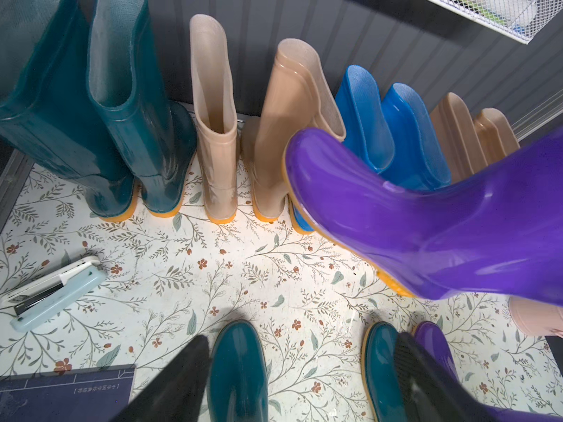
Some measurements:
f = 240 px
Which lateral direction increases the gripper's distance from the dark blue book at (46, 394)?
Right.
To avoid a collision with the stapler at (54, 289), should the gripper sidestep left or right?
Right.
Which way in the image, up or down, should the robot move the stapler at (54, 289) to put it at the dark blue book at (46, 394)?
Down.
